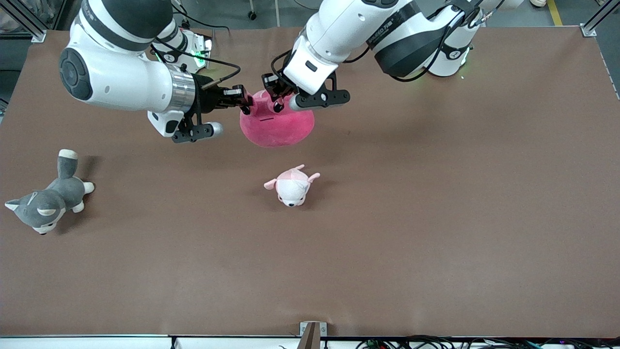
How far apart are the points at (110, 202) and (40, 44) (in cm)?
82.5
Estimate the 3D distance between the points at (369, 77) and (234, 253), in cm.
84.6
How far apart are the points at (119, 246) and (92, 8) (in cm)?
84.1
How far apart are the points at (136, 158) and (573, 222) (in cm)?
153.2
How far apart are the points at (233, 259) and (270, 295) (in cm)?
16.9
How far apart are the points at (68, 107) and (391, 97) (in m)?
1.27
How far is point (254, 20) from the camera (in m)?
2.46
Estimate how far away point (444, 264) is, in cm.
101.8
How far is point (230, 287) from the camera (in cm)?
101.1
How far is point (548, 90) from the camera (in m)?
1.25
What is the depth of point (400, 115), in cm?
121.5
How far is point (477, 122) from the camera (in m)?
1.20
